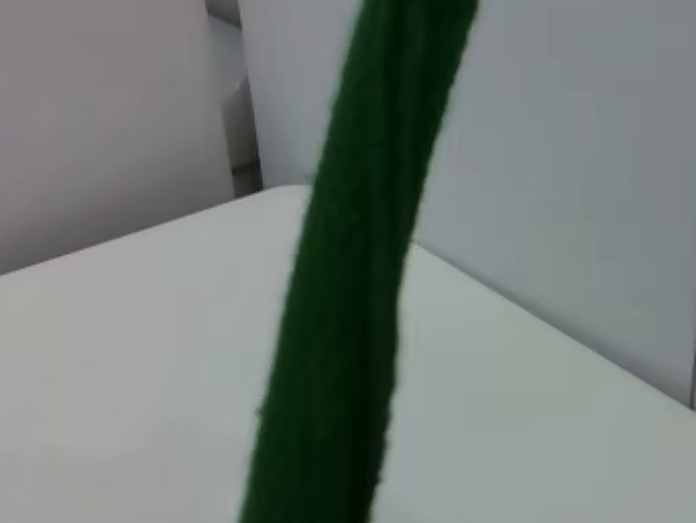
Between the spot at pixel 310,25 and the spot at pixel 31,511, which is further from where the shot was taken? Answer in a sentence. In terms of distance to the camera, between the spot at pixel 31,511 and the spot at pixel 310,25 the larger belongs to the spot at pixel 310,25.
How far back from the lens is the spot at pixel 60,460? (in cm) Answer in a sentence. Measured from the camera, the spot at pixel 60,460 is 52.5 centimetres away.
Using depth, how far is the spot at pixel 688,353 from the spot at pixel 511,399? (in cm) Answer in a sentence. The vector from the spot at pixel 688,353 to the spot at pixel 511,399 has a length of 7.8 centimetres.
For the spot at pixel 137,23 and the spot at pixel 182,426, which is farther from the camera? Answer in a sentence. Between the spot at pixel 137,23 and the spot at pixel 182,426, the object deeper in the scene is the spot at pixel 137,23.
